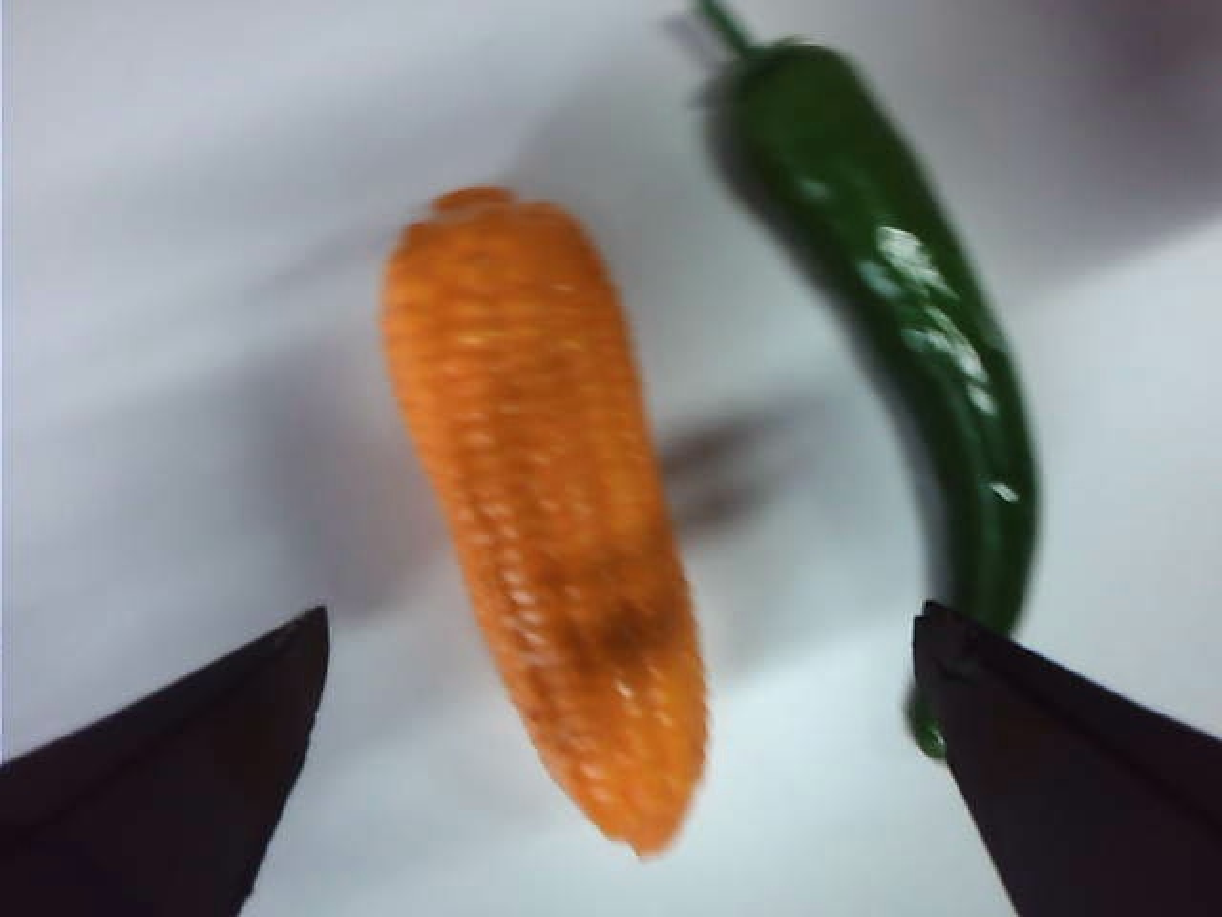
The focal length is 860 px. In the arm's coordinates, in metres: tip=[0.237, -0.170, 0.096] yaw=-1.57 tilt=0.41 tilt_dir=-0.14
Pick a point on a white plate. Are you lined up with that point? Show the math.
White plate: at (218, 163)
Where the gripper would land: (615, 610)
Gap right in the image: about -0.090 m
Gap up in the image: about 0.099 m
Image right, in the arm's axes = (cos(yaw), sin(yaw)) = (cos(-1.57), sin(-1.57)) = (0.001, -1.000)
Image up, in the arm's axes = (-sin(yaw), cos(yaw)) = (1.000, 0.001)
Move = gap right * image right + gap up * image up = -0.090 * (0.001, -1.000) + 0.099 * (1.000, 0.001) = (0.099, 0.090) m
Target = tip + move = (0.237, -0.170) + (0.099, 0.090) = (0.336, -0.080) m
Length of the move = sqrt(0.099^2 + 0.090^2) = 0.134 m
Lined up (within 0.02 m)? 0.134 >= 0.02, so no
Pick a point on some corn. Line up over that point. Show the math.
Corn: at (503, 319)
Where the gripper would land: (615, 610)
Gap right in the image: about -0.021 m
Gap up in the image: about 0.052 m
Image right, in the arm's axes = (cos(yaw), sin(yaw)) = (cos(-1.57), sin(-1.57)) = (0.001, -1.000)
Image up, in the arm's axes = (-sin(yaw), cos(yaw)) = (1.000, 0.001)
Move = gap right * image right + gap up * image up = -0.021 * (0.001, -1.000) + 0.052 * (1.000, 0.001) = (0.052, 0.021) m
Target = tip + move = (0.237, -0.170) + (0.052, 0.021) = (0.289, -0.149) m
Length of the move = sqrt(0.052^2 + 0.021^2) = 0.056 m
Lined up before moving (within 0.02 m)? 0.056 >= 0.02, so no
